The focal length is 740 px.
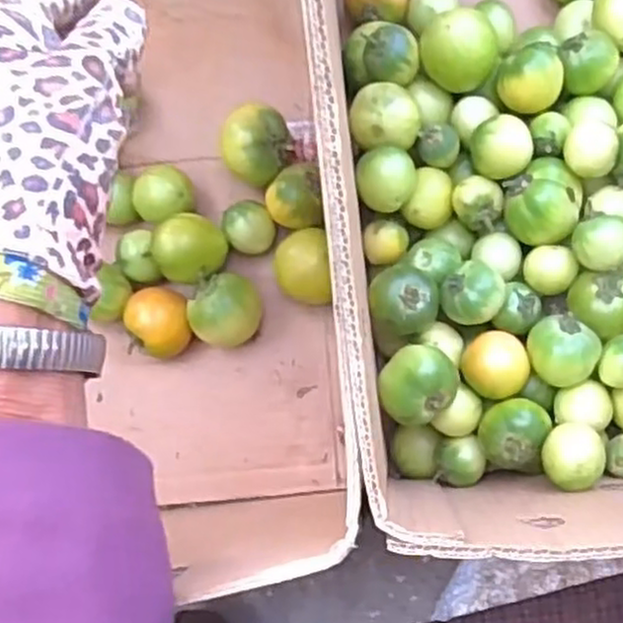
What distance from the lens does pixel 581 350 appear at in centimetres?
41.1

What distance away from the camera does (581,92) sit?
465mm

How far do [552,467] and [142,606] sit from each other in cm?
23.6

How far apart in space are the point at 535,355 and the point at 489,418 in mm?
48

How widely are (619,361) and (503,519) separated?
0.126 m

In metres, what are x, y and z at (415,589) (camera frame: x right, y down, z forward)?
(0.075, 0.197, 0.497)

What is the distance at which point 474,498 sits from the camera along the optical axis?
40.4cm

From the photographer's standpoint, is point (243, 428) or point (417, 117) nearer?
point (417, 117)

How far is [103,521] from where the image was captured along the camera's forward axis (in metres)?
0.270

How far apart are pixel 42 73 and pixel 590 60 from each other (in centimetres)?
32.0

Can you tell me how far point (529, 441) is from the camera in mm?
413

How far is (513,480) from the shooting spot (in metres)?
0.440

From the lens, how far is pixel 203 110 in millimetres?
551

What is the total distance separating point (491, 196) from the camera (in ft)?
1.492

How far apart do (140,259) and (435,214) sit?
0.637 ft

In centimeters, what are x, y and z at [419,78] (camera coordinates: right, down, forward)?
(7.1, -14.3, 47.5)

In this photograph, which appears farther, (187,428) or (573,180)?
(187,428)

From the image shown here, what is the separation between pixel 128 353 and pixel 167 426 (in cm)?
5.3

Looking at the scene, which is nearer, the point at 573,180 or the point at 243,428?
the point at 573,180

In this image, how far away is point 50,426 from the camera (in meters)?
0.270

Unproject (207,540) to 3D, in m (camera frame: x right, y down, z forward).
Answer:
(-0.053, 0.125, 0.401)
